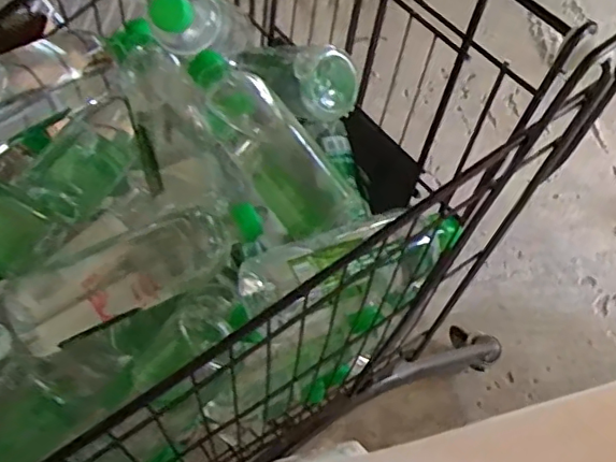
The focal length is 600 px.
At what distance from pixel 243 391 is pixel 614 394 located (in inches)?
12.03

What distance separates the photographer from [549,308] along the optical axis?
3.876ft

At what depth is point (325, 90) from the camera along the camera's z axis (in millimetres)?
532

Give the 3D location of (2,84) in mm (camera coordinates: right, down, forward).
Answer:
(-235, -115, 495)

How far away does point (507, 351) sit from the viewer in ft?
3.865

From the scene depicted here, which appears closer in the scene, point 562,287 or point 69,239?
point 69,239

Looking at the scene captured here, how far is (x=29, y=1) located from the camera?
555mm

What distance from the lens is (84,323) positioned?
49.6cm

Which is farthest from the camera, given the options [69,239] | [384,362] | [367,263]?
[384,362]

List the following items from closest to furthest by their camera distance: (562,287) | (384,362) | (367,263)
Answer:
(367,263), (384,362), (562,287)

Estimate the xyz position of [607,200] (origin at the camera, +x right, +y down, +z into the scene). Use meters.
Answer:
(0.666, -0.068, 1.275)

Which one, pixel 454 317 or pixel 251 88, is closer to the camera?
pixel 251 88

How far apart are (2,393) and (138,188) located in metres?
0.209

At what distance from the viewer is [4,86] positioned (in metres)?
0.494

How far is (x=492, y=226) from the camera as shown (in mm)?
1256

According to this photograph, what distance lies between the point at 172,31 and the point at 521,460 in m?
0.418

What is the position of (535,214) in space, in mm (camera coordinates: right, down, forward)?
(494, -36, 1261)

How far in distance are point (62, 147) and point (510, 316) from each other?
93.1 centimetres

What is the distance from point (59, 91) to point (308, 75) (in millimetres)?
207

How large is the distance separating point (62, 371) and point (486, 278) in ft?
2.989

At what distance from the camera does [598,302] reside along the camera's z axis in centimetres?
115.9

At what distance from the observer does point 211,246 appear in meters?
0.512
